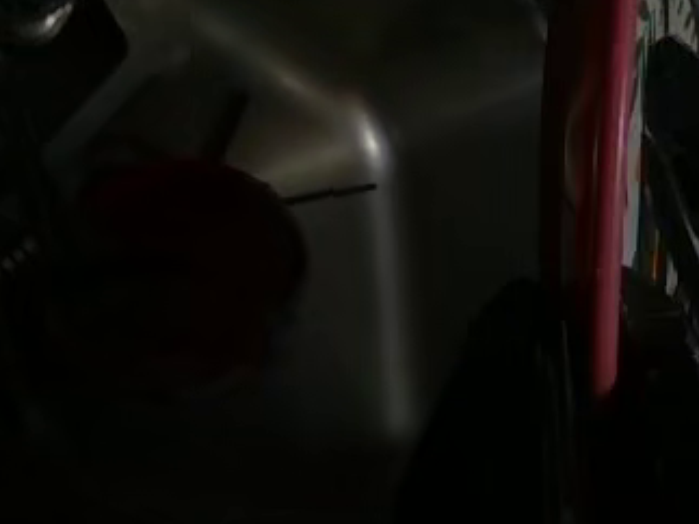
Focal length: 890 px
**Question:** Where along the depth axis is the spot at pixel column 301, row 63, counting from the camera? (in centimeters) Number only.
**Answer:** 61.2

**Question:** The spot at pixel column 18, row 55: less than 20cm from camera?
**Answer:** nope

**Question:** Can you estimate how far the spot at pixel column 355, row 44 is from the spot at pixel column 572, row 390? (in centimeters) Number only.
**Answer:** 54.0

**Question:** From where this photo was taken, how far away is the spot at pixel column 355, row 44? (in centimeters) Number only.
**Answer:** 59.8

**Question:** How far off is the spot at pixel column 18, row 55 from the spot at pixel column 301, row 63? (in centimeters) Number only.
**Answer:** 21.7

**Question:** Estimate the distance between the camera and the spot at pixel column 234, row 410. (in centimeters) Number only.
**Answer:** 52.6

